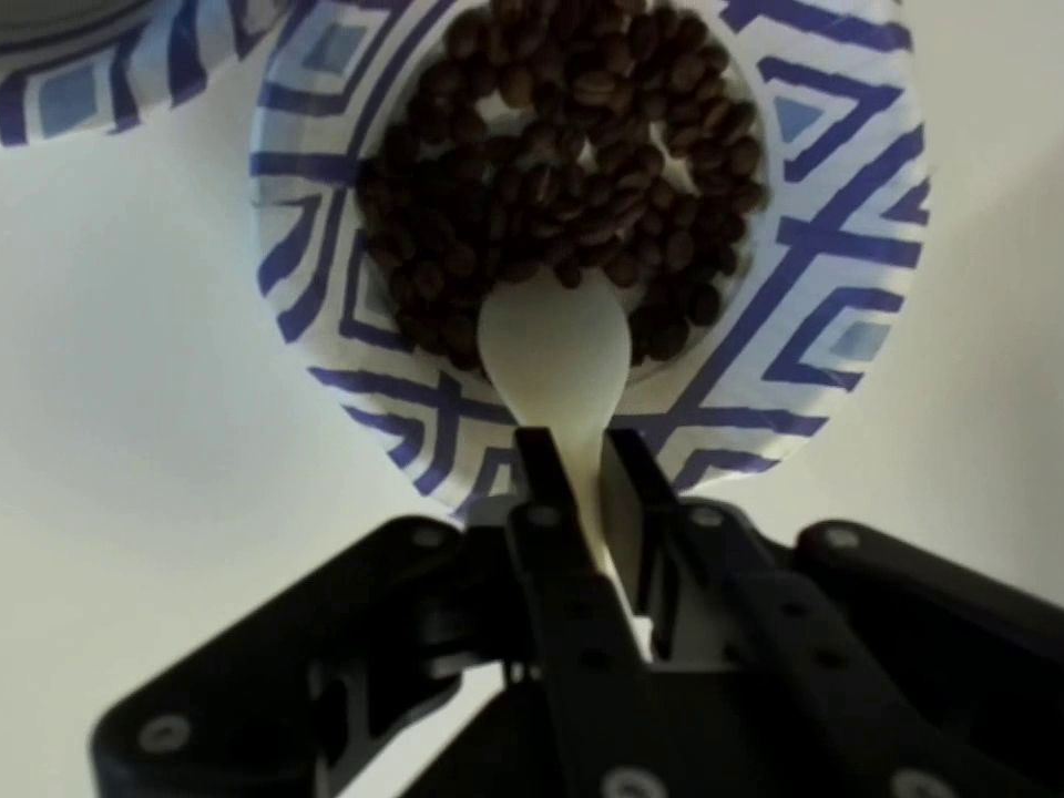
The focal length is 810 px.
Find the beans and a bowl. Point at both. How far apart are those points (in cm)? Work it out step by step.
Beans: pixel (560, 166), depth ≈ 19.0 cm
Bowl: pixel (842, 256), depth ≈ 18.4 cm
Offset in the image plane ≈ 6.6 cm
Depth offset = 19.0 - 18.4 = 0.6 cm
Total distance = sqrt(offset in the image plane^2 + depth offset^2) = sqrt(6.6^2 + 0.6^2) = 6.6 cm
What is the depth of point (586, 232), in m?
0.19
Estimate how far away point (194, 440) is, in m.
0.20
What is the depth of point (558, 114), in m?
0.18
